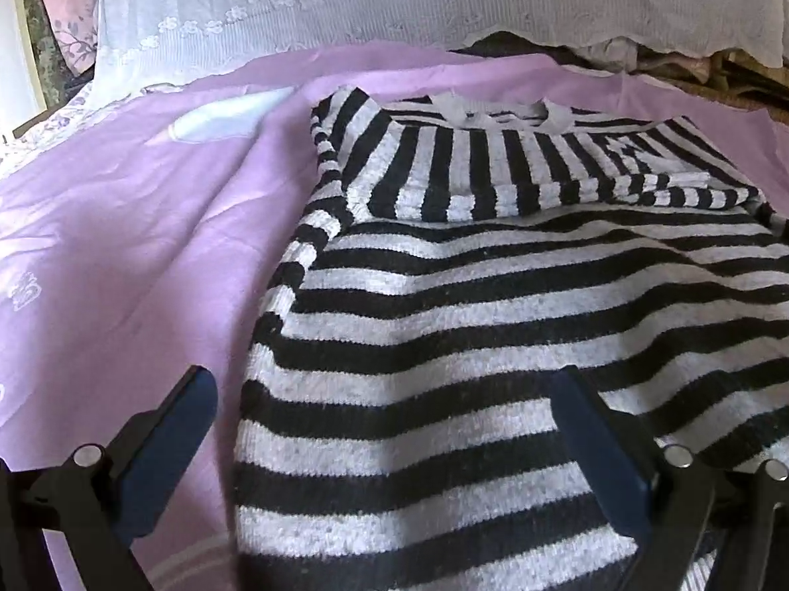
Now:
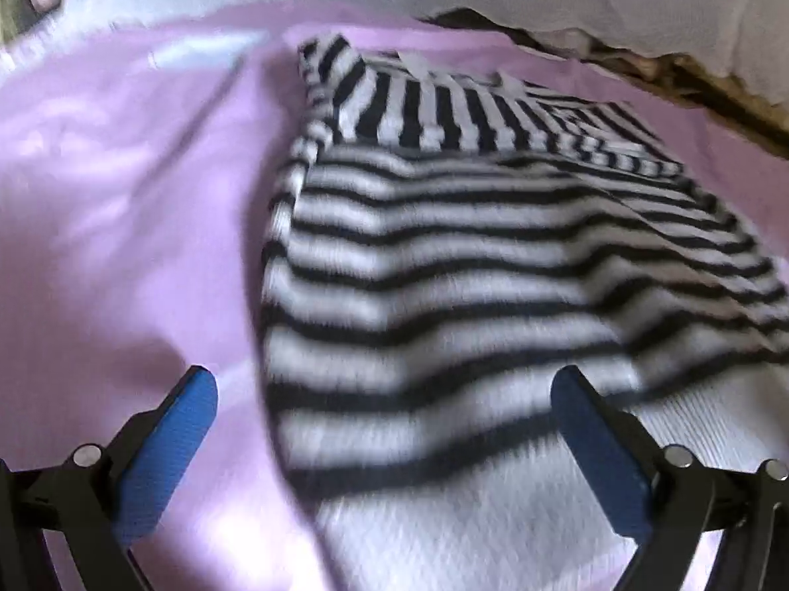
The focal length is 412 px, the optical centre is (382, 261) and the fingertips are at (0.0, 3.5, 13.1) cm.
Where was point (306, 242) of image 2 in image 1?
[298, 374]
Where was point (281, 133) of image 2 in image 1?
[287, 221]
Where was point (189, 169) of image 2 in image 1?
[186, 272]
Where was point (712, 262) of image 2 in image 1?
out of view
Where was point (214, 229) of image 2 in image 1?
[202, 354]
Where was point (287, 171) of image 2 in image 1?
[275, 285]
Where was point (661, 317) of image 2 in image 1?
[735, 429]
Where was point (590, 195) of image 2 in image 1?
[653, 262]
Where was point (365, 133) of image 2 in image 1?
[381, 212]
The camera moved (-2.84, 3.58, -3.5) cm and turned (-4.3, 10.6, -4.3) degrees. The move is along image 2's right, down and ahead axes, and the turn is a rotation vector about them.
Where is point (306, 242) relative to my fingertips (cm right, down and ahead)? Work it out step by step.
Same point in image 1: (298, 374)
Lens distortion: small
With the camera's turn undone = (298, 374) rotated by (4.3, -10.6, 4.3) degrees = (209, 337)
Shift in x = 209 - 306 = -97 px
Pixels from centre = 209 - 382 = -173 px
Depth = (focal length × move right - pixels from centre × move ahead) / shift = (412 × (-2.84) - (-173) × (-3.5)) / (-97) = (-1170.08 - 605.5) / (-97) = -1775.58 / (-97) = 18.3 cm
Right of the camera = (x - centre x) × depth / focal length = (306 - 382) × 18.3 / 412 = -3.4 cm
Down from the camera = (y - centre y) × depth / focal length = (242 - 261) × 18.3 / 412 = -0.8 cm
Offset = (right, down, depth) - fingertips = (-3.4, -0.8, 18.3) - (0.0, 3.5, 13.1) = (-3.4, -4.3, 5.2) cm
Between the fingers? no
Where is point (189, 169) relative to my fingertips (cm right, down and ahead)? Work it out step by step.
Same point in image 1: (186, 272)
Lens distortion: significant, but it mostly cancels in the depth
With the camera's turn undone = (186, 272) rotated by (4.3, -10.6, 4.3) degrees = (83, 221)
Shift in x = 83 - 189 = -106 px
Pixels from centre = 83 - 382 = -299 px
Depth = (focal length × move right - pixels from centre × move ahead) / shift = (412 × (-2.84) - (-299) × (-3.5)) / (-106) = (-1170.08 - 1046.5) / (-106) = -2216.58 / (-106) = 20.9 cm
Right of the camera ≈ -10.8 cm
Down from the camera ≈ -5.2 cm
Offset = (right, down, depth) - fingertips = (-10.8, -5.2, 20.9) - (0.0, 3.5, 13.1) = (-10.8, -8.7, 7.8) cm
Between the fingers? no
